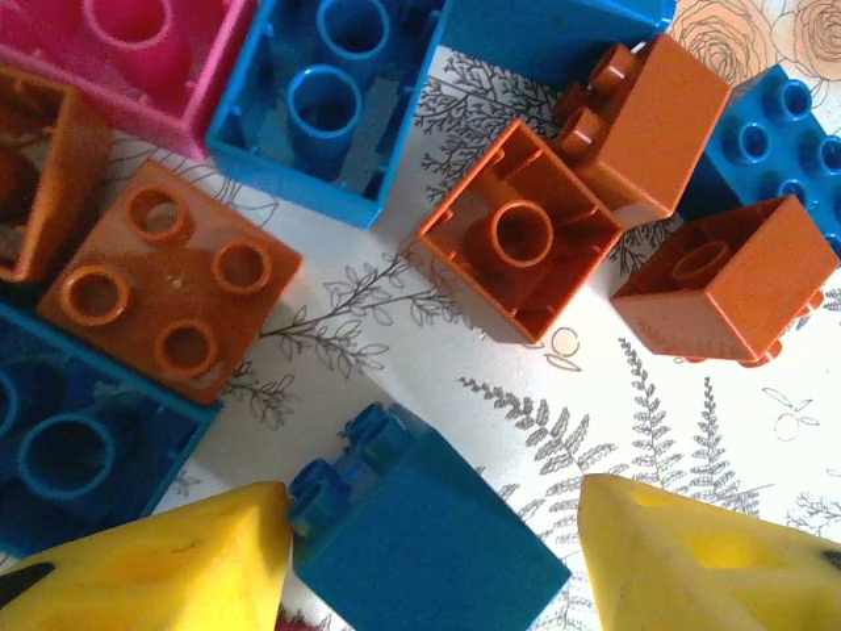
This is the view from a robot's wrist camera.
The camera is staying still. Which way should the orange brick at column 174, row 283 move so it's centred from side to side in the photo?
right
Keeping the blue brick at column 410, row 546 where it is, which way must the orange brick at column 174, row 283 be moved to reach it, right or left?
right
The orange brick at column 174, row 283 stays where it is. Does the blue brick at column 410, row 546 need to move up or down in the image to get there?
up
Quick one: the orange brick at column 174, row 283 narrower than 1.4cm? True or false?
False.
